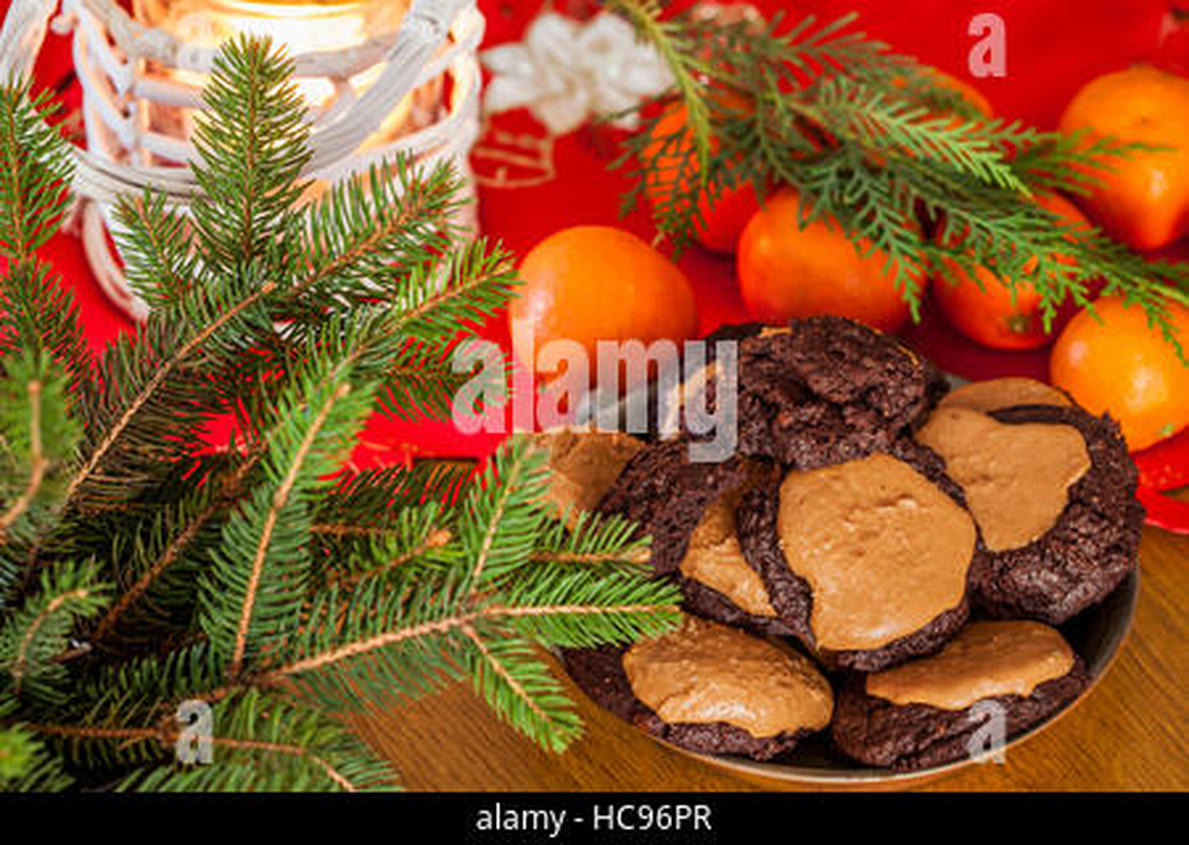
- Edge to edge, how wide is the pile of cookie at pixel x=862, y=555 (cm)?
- around 16.9 cm
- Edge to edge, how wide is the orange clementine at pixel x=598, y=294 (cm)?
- around 6.3 cm
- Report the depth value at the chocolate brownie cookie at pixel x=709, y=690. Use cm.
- around 49.3 cm
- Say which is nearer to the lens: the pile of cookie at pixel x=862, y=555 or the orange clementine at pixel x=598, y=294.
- the pile of cookie
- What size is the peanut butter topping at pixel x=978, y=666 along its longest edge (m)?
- around 0.057 m
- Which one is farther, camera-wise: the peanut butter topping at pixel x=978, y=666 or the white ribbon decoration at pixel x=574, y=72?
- the white ribbon decoration
